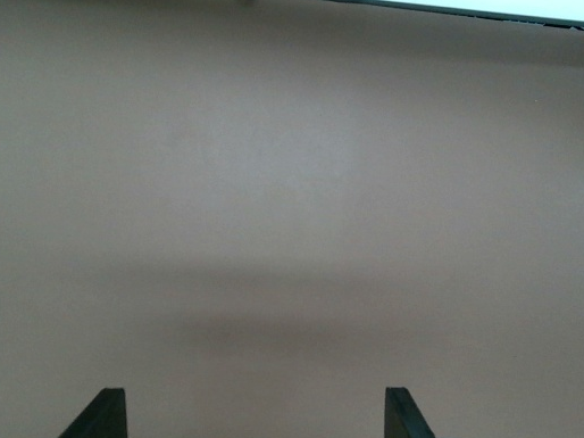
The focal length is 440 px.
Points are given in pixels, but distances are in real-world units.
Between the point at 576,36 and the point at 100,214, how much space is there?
0.654 metres

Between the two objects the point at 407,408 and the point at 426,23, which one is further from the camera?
the point at 426,23

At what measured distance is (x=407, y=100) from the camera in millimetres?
570

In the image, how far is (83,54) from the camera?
0.545 m

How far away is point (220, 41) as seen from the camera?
554 mm

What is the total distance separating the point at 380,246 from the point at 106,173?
0.364m

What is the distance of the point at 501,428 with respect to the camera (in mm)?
602

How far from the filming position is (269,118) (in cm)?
56.2

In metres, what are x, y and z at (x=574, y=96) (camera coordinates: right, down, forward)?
(0.369, -0.160, 0.581)

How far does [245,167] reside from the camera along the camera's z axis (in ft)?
1.849

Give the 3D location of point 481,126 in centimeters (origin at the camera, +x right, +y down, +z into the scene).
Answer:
(24.6, -11.9, 57.7)

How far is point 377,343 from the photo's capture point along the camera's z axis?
1.921ft

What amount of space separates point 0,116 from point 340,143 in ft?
1.405

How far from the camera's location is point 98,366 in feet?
1.871

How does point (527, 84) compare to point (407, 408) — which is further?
point (527, 84)

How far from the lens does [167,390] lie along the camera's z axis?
1.891 feet

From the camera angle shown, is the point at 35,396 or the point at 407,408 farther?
the point at 35,396

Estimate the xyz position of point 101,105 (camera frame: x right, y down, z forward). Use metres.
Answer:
(-0.239, -0.143, 0.550)

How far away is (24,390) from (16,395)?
13 mm

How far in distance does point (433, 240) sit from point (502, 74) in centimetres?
23.2

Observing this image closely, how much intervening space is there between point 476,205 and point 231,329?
0.361 metres
